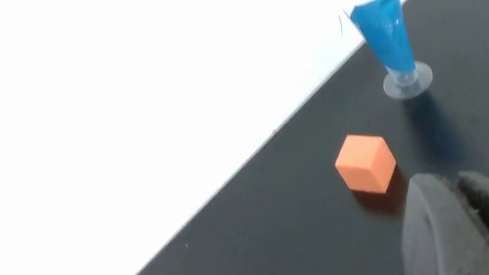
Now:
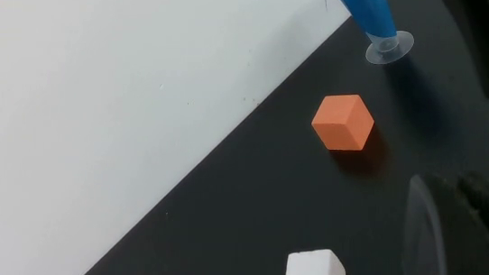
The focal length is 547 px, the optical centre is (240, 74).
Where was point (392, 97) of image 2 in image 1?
[413, 136]
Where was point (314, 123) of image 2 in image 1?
[337, 164]
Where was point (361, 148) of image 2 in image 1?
[384, 191]
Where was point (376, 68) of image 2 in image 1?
[395, 102]
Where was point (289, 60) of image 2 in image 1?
[305, 87]
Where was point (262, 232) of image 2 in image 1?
[286, 273]
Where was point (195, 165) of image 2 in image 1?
[212, 193]
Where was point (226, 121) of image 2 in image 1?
[242, 149]
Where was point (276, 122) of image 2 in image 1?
[294, 152]
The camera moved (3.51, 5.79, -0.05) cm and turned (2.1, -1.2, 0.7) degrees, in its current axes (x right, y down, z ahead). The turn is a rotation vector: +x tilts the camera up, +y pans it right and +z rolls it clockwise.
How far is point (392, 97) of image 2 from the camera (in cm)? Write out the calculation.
In image 1: (413, 136)
Lens distortion: small
Corrected for the turn = (413, 136) rotated by (-2.1, 1.2, -0.7) degrees = (427, 155)
Shift in y = 155 − 97 = 58 px
Pixels from centre = 155 − 74 = 81 px
Depth = (focal length × move down − pixels from centre × move ahead) ÷ shift = (547 × 5.79 − 81 × (-0.05)) ÷ 58 = (3167.13 − (-4.05)) ÷ 58 = 3171.18 ÷ 58 = 54.7 cm
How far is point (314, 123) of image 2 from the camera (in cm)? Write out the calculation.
In image 1: (337, 164)
Lens distortion: small
Corrected for the turn = (337, 164) rotated by (-2.1, 1.2, -0.7) degrees = (351, 184)
Shift in y = 184 − 123 = 61 px
Pixels from centre = 184 − 74 = 110 px
Depth = (focal length × move down − pixels from centre × move ahead) ÷ shift = (547 × 5.79 − 110 × (-0.05)) ÷ 61 = (3167.13 − (-5.5)) ÷ 61 = 3172.63 ÷ 61 = 52.0 cm
